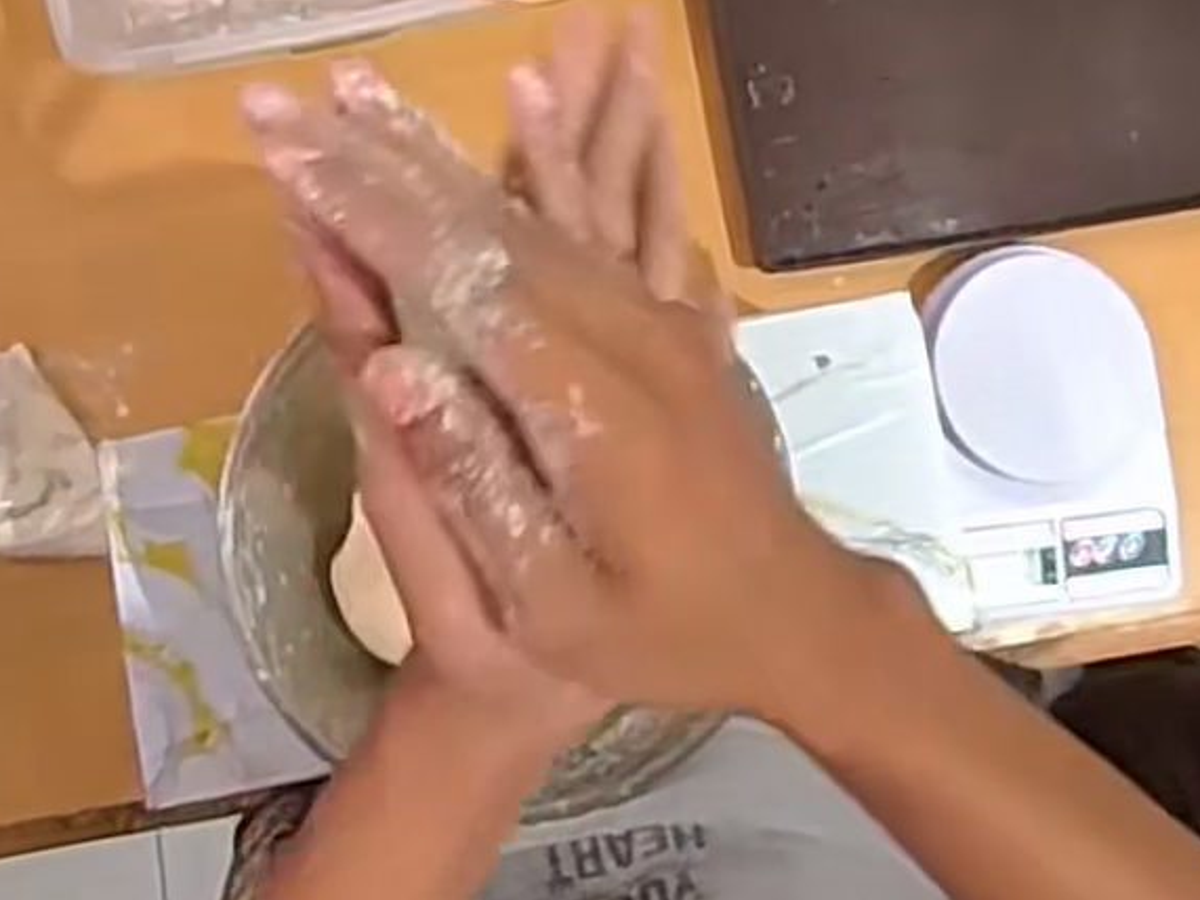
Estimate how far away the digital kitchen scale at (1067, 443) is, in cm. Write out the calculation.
Edge pixels: (1017, 246), (1084, 626)
True span ≈ 21.2 cm
Span in pixels = √((1084 − 1017)² + (626 − 246)²) = 386 px
Focal length ≈ 1430 px
Depth = focal length × true span / span in pixels = 1430 × 21.2 / 386 = 78.5 cm
